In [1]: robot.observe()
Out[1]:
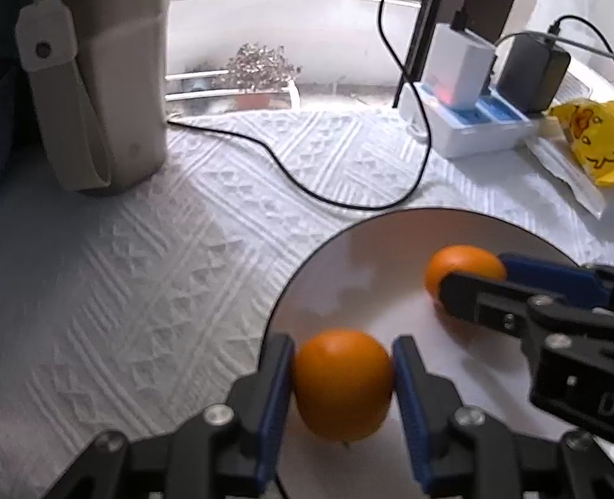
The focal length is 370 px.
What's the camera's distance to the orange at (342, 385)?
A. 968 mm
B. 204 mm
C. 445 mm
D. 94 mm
D.
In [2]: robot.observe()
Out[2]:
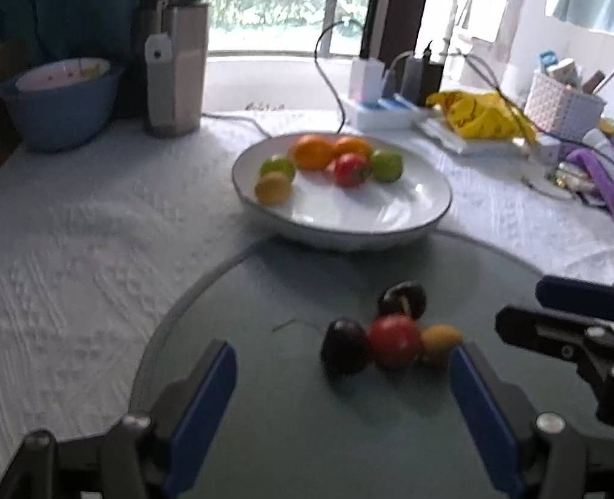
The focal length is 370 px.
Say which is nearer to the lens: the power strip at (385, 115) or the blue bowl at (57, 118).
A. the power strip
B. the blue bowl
B.
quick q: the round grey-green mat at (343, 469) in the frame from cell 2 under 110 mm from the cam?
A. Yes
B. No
B.
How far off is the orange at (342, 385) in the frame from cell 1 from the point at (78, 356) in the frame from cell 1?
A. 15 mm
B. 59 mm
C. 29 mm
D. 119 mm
D.
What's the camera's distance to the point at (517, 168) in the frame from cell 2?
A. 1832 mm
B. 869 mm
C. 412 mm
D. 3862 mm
C.
